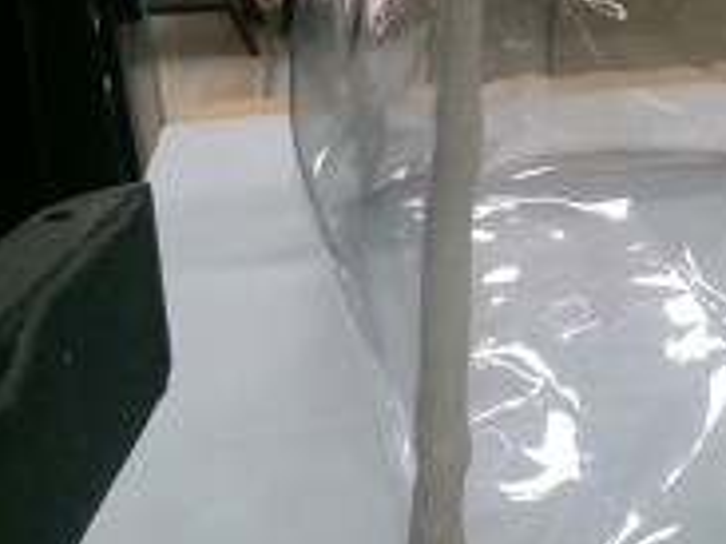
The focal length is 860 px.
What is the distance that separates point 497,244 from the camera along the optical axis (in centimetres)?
31.5

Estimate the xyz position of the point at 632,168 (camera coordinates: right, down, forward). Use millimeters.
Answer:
(119, -45, 367)

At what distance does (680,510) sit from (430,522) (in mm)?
90

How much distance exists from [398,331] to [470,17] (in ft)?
0.548

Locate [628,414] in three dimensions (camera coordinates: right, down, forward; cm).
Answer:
(7.1, 3.8, 22.6)

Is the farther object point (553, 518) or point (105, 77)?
point (105, 77)

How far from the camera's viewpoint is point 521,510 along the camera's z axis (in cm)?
20.1

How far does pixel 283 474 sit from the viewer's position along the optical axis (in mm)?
218

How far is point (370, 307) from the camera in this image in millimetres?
278

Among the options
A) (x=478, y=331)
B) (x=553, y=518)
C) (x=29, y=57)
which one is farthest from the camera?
(x=29, y=57)

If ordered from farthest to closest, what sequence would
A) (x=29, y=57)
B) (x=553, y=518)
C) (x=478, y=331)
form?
(x=29, y=57), (x=478, y=331), (x=553, y=518)

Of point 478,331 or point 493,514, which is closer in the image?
point 493,514

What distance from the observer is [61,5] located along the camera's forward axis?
2.922ft

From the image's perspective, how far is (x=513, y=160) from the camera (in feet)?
1.245

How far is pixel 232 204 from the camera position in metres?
0.360

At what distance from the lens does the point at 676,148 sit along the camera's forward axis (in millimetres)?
380

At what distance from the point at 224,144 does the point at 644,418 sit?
0.847ft

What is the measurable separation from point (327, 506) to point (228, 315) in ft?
0.309

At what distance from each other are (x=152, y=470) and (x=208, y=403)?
28 millimetres

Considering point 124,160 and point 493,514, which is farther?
point 124,160

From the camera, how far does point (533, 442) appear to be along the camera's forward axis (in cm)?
22.1

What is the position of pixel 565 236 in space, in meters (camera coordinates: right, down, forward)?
(0.076, -0.013, 0.316)

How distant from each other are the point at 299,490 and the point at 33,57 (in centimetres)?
81.5
